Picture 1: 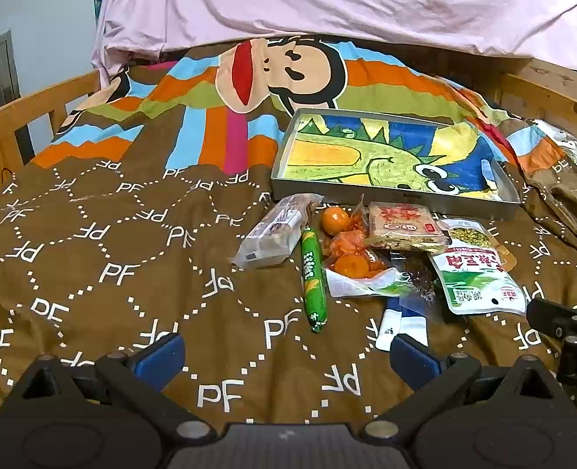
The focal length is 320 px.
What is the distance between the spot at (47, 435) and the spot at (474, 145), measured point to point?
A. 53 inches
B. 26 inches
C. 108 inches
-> B.
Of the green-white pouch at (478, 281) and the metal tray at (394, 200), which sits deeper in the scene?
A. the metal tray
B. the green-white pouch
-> A.
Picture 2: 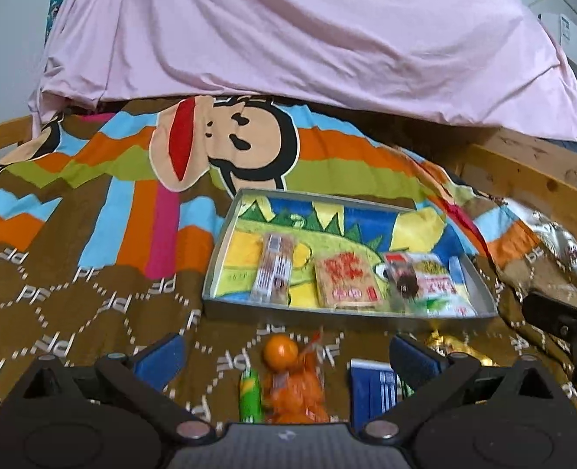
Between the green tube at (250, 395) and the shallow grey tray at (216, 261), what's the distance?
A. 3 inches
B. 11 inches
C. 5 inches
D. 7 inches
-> D.
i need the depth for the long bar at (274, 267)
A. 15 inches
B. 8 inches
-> A.
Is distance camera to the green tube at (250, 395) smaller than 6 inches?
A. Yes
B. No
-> B.
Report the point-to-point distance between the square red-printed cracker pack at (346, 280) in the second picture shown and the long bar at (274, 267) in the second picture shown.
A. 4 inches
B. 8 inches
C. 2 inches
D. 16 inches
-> A.
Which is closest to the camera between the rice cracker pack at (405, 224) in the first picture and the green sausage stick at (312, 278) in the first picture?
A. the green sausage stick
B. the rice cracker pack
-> A.
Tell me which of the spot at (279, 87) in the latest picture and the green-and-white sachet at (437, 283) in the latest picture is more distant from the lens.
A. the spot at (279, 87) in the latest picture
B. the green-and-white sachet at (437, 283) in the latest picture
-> A.
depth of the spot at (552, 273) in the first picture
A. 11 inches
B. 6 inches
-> A.
